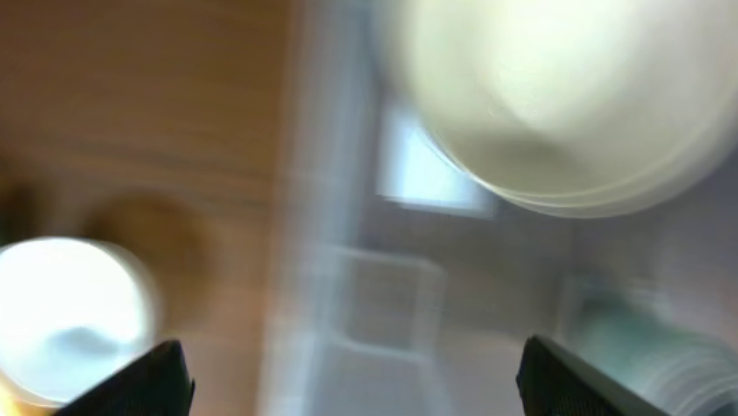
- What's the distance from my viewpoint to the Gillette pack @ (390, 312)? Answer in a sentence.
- This photo doesn't show any Gillette pack.
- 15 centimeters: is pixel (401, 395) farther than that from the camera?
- yes
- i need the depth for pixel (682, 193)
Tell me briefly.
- 34 centimeters.
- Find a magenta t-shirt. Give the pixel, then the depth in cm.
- This photo doesn't show any magenta t-shirt.
